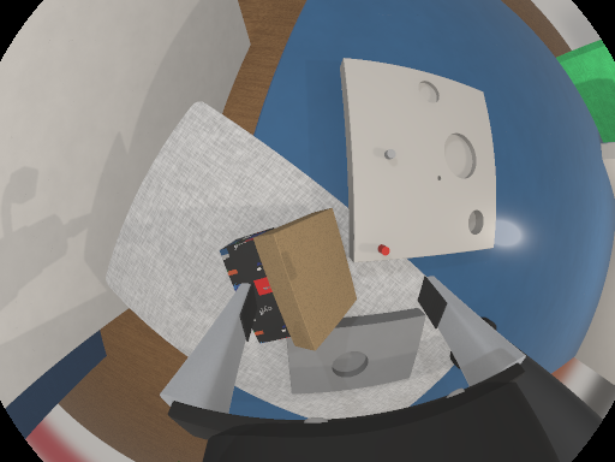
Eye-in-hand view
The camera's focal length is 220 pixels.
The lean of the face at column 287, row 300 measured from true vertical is 51°.
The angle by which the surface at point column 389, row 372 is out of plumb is 90°.
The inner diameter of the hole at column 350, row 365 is 0.04 m.
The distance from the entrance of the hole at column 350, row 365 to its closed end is 0.01 m.
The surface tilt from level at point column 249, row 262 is 0°.
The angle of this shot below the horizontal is 82°.
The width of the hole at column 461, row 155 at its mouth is 0.05 m.
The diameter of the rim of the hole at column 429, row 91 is 0.03 m.
